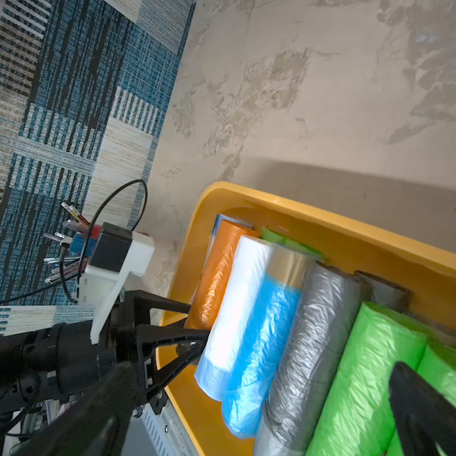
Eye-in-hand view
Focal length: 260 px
Give the horizontal offset in the image from the fingertips to the grey roll at 333,294. Give it in m. Roughly is fine. 0.05 m to the right
Fingertips to the white roll at 254,250, what's the distance, in m? Roughly is fine. 0.15 m
How far must you still advance to be level with the grey roll at 333,294, in m? Roughly is fine. 0.08 m
